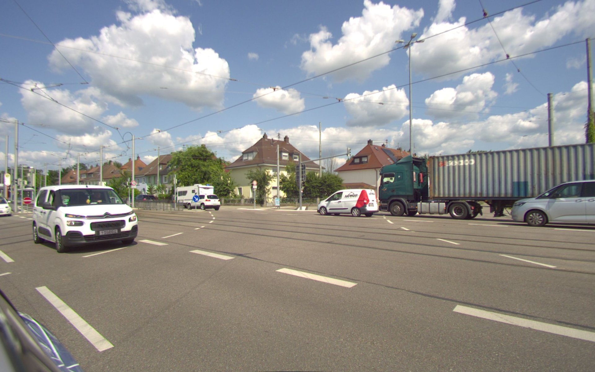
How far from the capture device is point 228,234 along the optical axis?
11.9 m

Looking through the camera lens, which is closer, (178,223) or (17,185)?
(178,223)

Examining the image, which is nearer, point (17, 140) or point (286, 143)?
point (17, 140)

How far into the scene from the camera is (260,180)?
4288cm

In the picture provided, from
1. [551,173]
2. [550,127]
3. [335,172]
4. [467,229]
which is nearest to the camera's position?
[467,229]

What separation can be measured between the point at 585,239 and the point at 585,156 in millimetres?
7168

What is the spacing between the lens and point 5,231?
47.1ft

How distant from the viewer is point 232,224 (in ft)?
52.3

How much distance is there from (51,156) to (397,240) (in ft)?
121

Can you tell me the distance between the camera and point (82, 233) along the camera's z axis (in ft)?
27.0

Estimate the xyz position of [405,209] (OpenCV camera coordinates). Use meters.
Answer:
(7.16, 1.49, 19.68)

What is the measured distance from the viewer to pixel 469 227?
12944 millimetres

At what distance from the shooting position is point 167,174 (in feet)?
209

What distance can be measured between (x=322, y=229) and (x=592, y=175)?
12.5m

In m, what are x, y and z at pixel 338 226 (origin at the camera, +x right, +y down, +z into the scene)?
(2.11, 1.89, 14.43)

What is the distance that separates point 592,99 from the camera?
865 inches

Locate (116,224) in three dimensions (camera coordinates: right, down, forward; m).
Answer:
(-5.06, 1.10, 8.83)

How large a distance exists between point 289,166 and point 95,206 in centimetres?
3441

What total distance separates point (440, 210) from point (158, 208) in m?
24.4

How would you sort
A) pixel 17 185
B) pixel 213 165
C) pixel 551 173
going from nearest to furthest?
pixel 551 173
pixel 17 185
pixel 213 165

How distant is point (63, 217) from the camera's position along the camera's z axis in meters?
8.26

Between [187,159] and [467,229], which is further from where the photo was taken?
[187,159]

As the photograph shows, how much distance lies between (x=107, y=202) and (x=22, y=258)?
2.67 m
